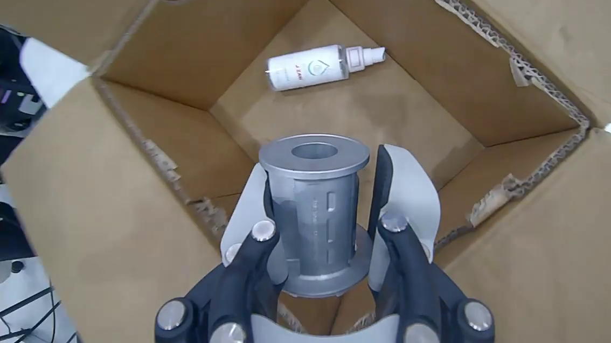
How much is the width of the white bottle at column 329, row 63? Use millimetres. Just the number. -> 39
